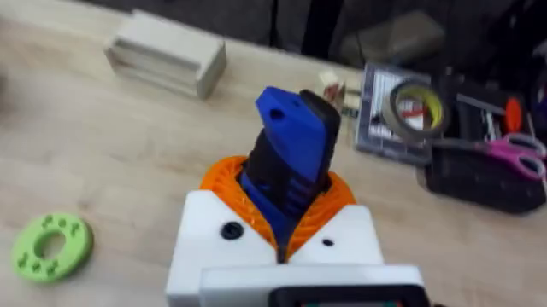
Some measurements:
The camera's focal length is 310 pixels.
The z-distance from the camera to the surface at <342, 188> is 17.8 centimetres.
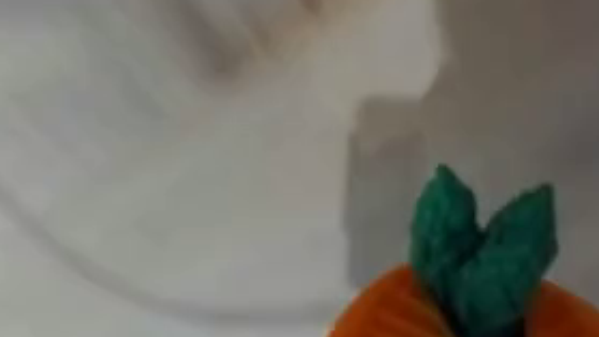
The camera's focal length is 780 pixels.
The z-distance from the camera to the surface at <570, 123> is 23.2 centimetres.
